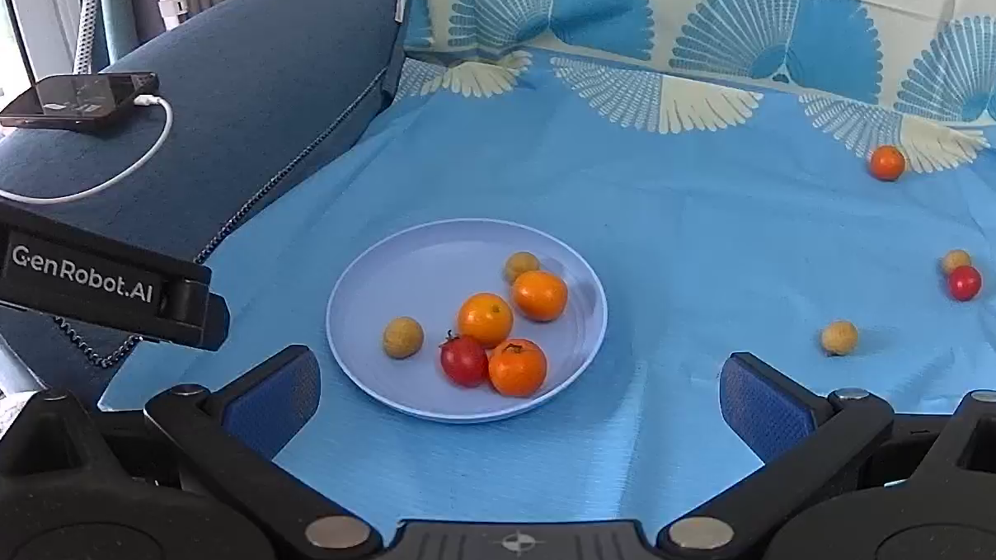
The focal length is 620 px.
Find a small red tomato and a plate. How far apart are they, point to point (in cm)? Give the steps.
Small red tomato: at (964, 282), depth ≈ 42.1 cm
Plate: at (396, 271), depth ≈ 47.1 cm
Offset across the image ≈ 46.8 cm
Depth offset = 47.1 − 42.1 = 5.0 cm
Total distance = √(offset across the image² + depth offset²) = √(46.8² + 5.0²) = 47.1 cm
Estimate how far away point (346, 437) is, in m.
0.36
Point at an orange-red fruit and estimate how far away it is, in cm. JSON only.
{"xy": [886, 163], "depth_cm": 55.4}
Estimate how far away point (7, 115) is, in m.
0.38
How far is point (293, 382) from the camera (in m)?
0.11
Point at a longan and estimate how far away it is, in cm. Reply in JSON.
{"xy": [838, 337], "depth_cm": 39.3}
